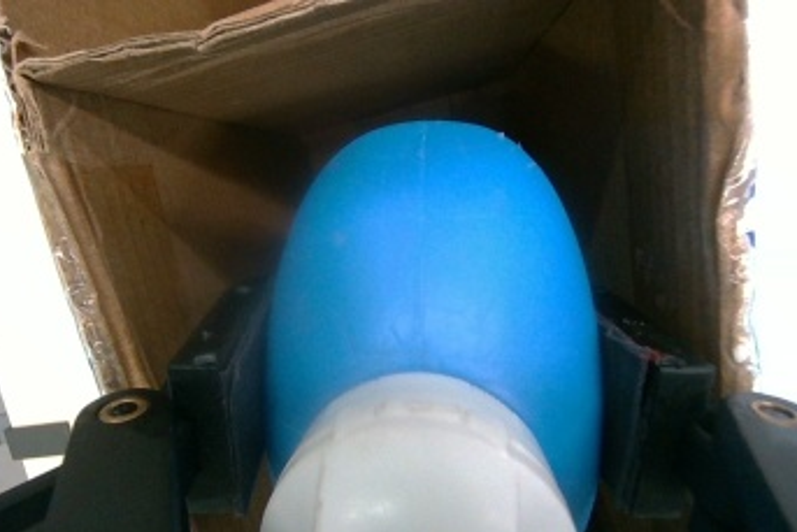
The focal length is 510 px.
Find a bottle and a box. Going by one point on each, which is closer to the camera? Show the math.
Bottle: at (417, 423), depth ≈ 5.8 cm
Box: at (191, 98), depth ≈ 10.4 cm
Compare the depths: 5.8 < 10.4
Closer: bottle
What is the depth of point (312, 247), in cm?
8.3
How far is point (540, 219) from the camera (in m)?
0.08
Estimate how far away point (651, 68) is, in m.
0.08
